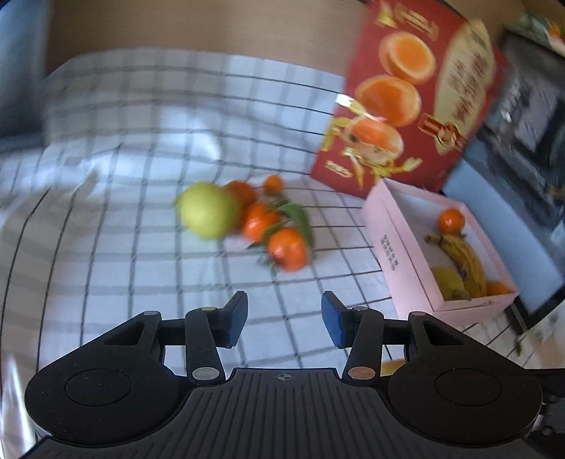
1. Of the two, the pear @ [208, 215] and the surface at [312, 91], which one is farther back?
The surface at [312, 91]
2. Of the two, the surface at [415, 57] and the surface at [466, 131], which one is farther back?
The surface at [466, 131]
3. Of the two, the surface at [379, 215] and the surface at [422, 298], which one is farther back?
The surface at [379, 215]
